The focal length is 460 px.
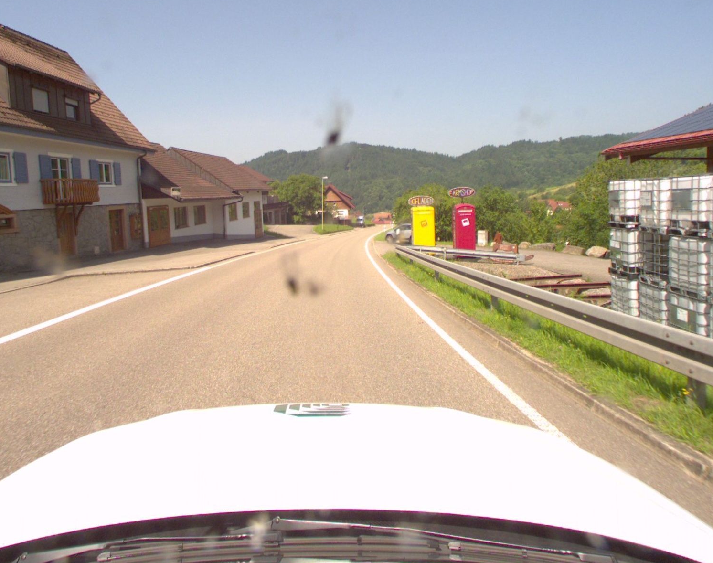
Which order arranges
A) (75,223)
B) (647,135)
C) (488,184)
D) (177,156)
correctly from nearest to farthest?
(75,223), (647,135), (177,156), (488,184)

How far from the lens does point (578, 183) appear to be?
47038 mm

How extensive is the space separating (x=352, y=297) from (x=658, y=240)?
7200 mm

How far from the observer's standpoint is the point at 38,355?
5502 millimetres

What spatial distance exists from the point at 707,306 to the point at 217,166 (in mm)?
40111

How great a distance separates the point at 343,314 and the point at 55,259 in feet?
56.9

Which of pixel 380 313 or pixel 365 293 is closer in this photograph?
pixel 380 313

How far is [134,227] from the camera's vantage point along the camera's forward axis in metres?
25.6

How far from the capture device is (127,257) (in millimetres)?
22405

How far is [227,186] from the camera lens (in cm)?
3711

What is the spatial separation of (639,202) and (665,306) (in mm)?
2367

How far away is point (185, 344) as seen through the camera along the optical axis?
20.2 ft

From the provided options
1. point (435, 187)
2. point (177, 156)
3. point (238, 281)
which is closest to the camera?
point (238, 281)

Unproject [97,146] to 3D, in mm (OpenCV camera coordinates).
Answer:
(-13033, -6595, 21255)

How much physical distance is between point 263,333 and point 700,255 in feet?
27.1

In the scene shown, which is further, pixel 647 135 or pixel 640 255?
pixel 647 135

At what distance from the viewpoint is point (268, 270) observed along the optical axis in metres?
16.0

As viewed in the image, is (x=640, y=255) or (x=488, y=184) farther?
(x=488, y=184)

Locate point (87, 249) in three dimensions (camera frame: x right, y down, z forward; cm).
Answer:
(-1357, -150, 2173)

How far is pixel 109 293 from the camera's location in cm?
1080

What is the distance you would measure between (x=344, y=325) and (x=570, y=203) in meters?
43.8

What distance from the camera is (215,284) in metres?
12.3

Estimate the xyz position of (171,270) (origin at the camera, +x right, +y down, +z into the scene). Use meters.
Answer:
(-6.71, -0.36, 15.96)
